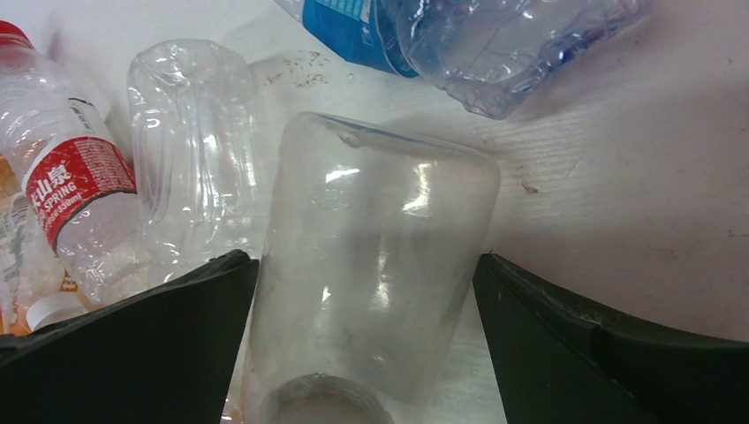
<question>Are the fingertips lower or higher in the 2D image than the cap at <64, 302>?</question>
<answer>higher</answer>
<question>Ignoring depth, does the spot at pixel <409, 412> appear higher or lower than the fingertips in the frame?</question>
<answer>lower</answer>
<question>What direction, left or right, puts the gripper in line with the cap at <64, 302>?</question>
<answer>left</answer>
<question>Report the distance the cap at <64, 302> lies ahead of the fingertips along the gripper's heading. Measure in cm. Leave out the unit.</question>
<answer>3.9</answer>
